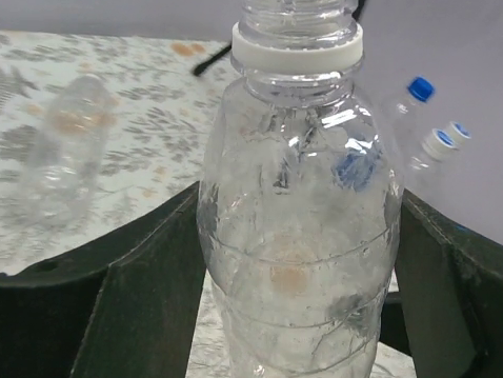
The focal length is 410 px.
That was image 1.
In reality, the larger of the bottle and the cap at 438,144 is the bottle.
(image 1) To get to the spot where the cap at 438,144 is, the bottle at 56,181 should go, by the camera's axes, 41 centimeters right, 4 centimeters up and 5 centimeters forward.
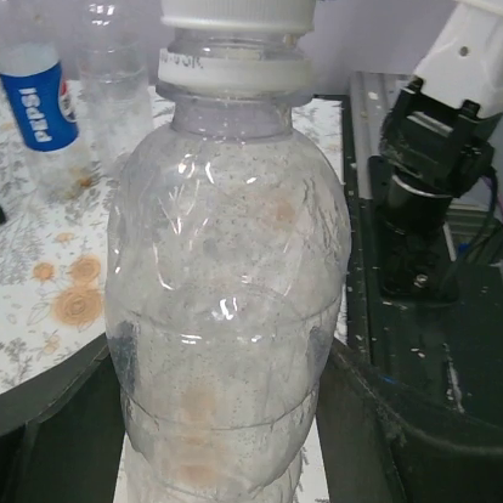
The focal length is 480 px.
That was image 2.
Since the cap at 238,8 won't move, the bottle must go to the right in the image to meet it.
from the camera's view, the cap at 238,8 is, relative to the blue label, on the right.
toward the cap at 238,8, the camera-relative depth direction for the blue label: closer
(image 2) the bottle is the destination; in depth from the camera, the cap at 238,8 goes farther
